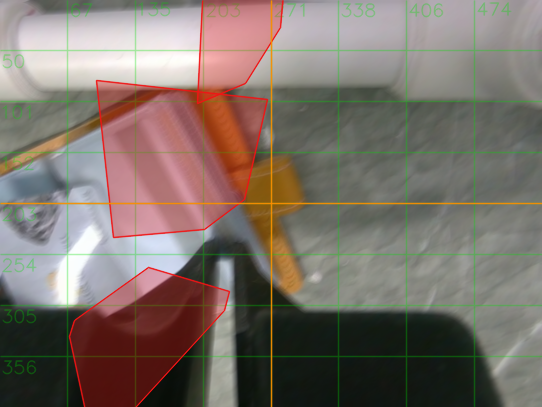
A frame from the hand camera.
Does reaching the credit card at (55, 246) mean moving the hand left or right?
Left

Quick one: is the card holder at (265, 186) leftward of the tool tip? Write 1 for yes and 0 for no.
0

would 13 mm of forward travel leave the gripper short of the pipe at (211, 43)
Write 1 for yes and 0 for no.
1

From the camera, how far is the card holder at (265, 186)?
143 mm

